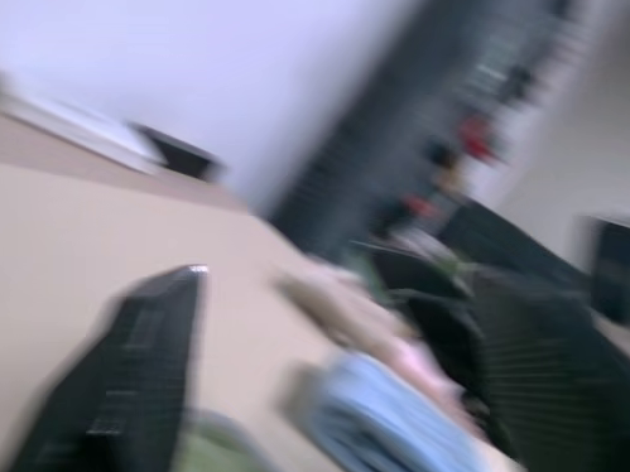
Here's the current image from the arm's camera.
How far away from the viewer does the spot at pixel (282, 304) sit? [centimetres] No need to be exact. Approximately 59 cm.
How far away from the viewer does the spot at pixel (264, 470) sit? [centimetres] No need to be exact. Approximately 30 cm.
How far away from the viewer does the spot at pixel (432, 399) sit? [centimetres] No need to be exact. Approximately 55 cm.
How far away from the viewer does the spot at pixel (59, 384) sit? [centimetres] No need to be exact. Approximately 7 cm.
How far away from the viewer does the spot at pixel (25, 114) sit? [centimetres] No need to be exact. Approximately 55 cm.
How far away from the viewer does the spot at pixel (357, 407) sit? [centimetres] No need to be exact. Approximately 37 cm.
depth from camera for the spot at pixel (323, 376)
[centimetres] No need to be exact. It's about 39 cm away.
